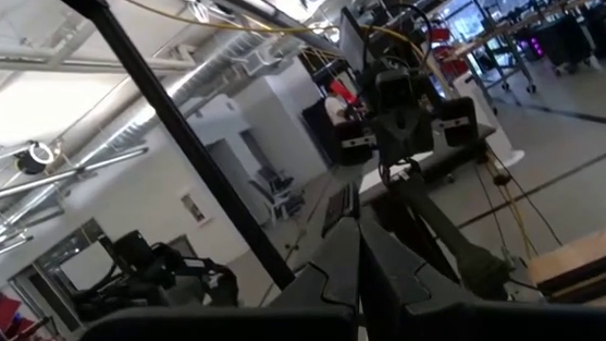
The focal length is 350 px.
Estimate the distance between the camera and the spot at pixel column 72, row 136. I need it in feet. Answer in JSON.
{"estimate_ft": 15.0}

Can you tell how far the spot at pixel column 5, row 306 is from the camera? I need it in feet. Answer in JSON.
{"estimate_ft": 15.1}

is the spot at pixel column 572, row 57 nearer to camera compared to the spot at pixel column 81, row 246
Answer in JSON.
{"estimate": true}

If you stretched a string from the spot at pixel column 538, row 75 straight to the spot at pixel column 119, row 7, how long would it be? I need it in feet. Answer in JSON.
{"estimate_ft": 16.7}

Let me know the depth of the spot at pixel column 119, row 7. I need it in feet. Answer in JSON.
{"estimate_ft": 9.9}

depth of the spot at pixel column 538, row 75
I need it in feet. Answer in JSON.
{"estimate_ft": 15.3}

